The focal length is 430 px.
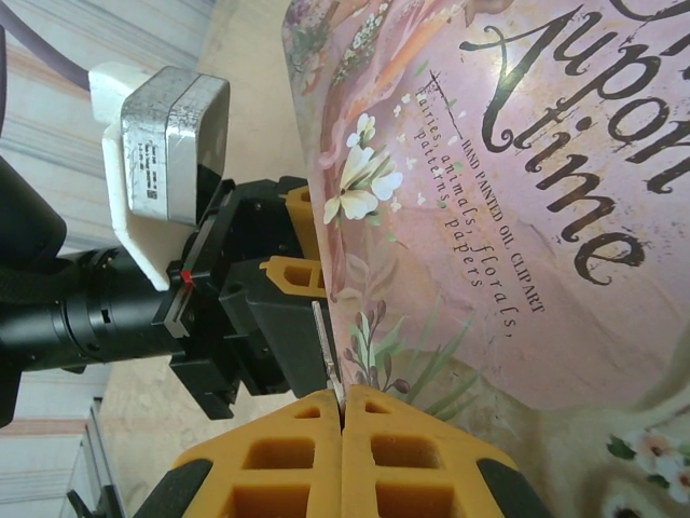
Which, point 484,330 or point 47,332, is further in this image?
point 47,332

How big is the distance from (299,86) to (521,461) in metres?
0.150

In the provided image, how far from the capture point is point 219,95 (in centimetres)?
14.5

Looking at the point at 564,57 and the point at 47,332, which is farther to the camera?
the point at 47,332

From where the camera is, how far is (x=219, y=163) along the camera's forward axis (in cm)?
16.2

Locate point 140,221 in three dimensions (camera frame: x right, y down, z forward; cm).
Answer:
(-7.5, -1.3, 15.8)

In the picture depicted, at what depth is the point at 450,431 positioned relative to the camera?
72mm

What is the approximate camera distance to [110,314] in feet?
0.587

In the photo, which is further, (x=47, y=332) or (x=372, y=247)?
(x=47, y=332)

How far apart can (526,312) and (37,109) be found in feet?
2.425

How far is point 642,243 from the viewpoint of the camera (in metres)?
0.065

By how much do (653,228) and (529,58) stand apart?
4.7cm

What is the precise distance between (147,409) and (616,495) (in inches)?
20.48

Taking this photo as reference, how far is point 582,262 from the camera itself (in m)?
0.071

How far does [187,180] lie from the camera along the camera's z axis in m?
0.138

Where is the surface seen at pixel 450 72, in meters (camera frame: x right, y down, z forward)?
(0.028, -0.047, 0.108)

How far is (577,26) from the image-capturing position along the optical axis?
0.084 meters

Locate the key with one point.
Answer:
(325, 345)
